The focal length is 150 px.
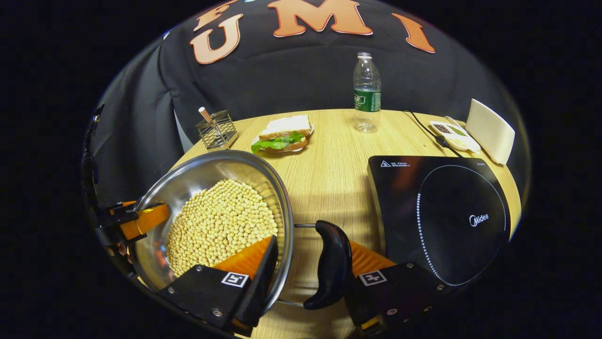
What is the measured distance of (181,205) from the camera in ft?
0.632

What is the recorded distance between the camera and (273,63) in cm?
40.0

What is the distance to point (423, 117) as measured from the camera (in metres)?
0.357

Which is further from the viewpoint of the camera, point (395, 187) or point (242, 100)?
point (242, 100)

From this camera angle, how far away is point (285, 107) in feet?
1.809

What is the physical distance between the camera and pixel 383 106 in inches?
18.87

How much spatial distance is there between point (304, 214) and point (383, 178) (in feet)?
0.344

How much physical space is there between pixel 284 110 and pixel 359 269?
2.026 ft

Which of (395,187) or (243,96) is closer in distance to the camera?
(395,187)

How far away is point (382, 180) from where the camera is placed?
141 millimetres

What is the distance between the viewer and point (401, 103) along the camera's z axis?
0.444 meters

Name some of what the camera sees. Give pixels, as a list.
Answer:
- cooktop (437, 216)
- beans (221, 221)

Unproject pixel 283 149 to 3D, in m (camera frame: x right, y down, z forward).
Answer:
(-0.032, -0.048, 0.254)

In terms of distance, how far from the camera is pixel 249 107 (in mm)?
557

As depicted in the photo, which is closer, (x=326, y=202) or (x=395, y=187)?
(x=395, y=187)

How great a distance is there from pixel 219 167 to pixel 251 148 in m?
0.084

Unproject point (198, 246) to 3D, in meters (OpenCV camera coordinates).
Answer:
(-0.140, 0.110, 0.142)
